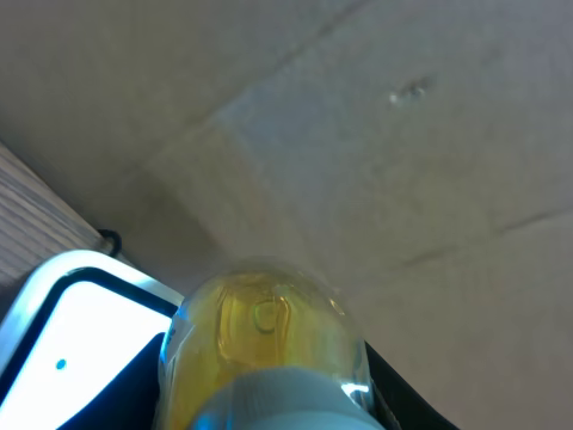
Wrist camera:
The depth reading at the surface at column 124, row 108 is 22.3 cm.
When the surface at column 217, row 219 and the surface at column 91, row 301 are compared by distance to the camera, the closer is the surface at column 91, row 301.
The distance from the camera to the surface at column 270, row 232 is 25.3 cm.
